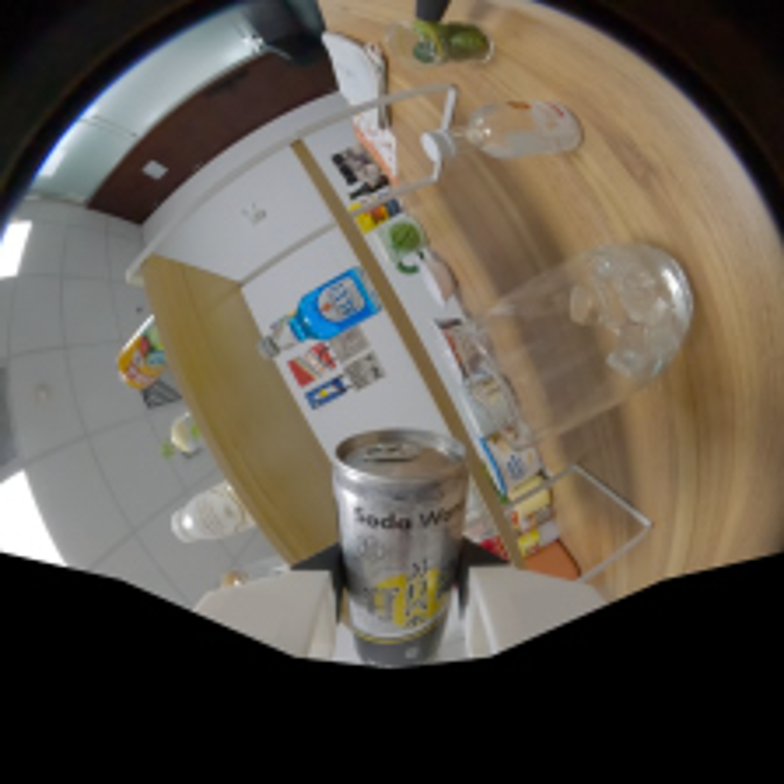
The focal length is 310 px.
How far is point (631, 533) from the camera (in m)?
0.26
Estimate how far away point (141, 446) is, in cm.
142.0
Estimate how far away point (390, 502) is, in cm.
9.2
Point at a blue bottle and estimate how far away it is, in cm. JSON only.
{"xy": [348, 299], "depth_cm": 20.0}
